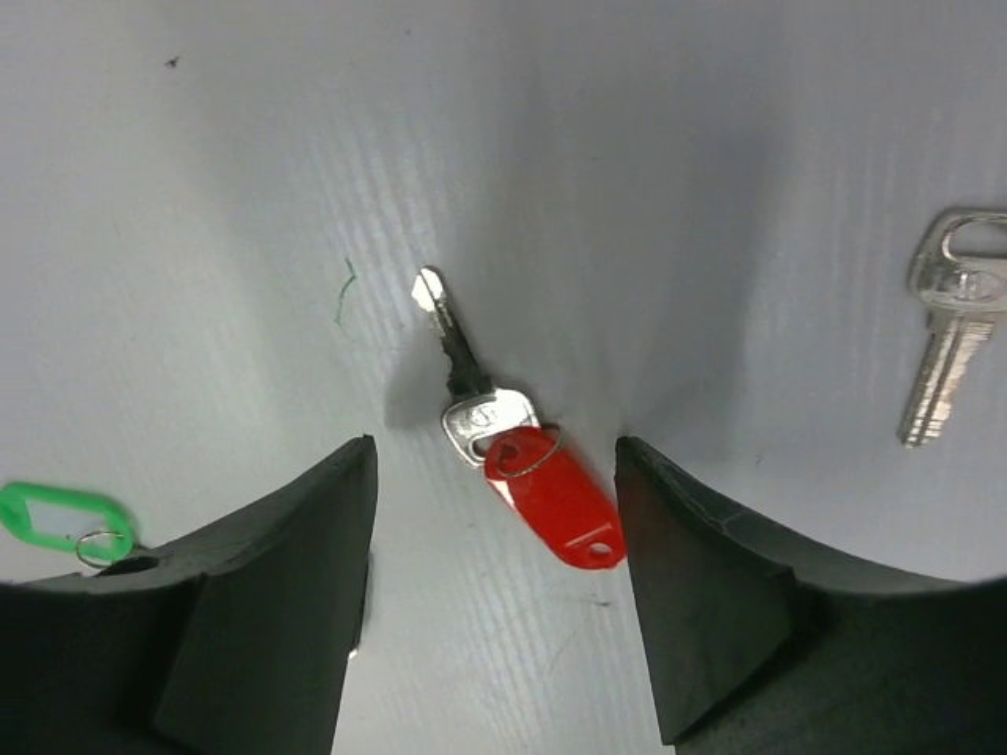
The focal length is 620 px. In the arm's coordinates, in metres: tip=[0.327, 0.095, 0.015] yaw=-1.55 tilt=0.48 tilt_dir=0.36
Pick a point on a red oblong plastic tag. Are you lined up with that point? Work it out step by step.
Red oblong plastic tag: pixel (527, 456)
Where the gripper would land: (498, 440)
Gap right in the picture: about 0.008 m
Gap up in the picture: about -0.003 m
Picture right, in the arm's axes = (cos(yaw), sin(yaw)) = (cos(-1.55), sin(-1.55)) = (0.021, -1.000)
Picture up, in the arm's axes = (-sin(yaw), cos(yaw)) = (1.000, 0.021)
Move = gap right * picture right + gap up * picture up = 0.008 * (0.021, -1.000) + (-0.003) * (1.000, 0.021) = (-0.003, -0.008) m
Goal = tip + move = (0.327, 0.095) + (-0.003, -0.008) = (0.324, 0.087) m
Distance to move = sqrt((-0.003)^2 + (-0.008)^2) = 0.009 m
Lined up (within 0.02 m)? 0.009 < 0.02, so yes
